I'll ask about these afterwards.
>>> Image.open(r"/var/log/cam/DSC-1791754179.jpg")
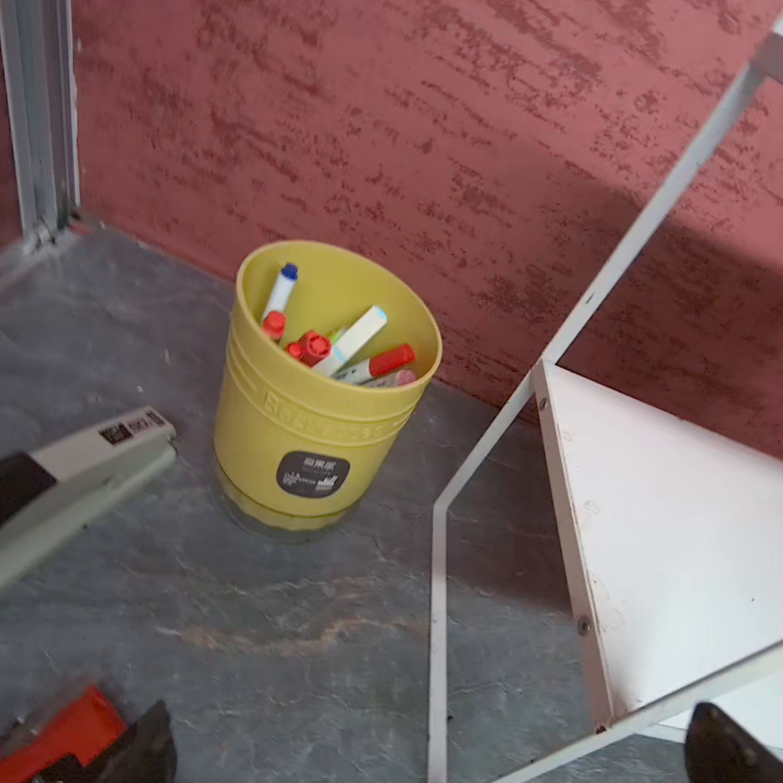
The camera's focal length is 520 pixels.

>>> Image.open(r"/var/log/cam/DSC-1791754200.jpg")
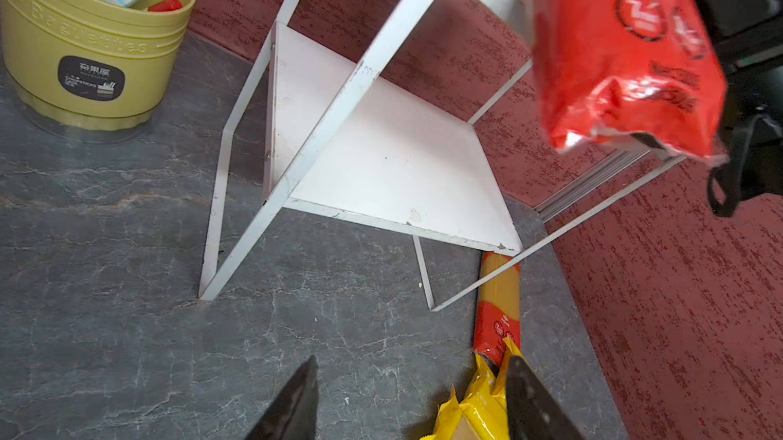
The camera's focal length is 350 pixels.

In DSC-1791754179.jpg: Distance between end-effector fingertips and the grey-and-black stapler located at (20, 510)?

10.2 inches

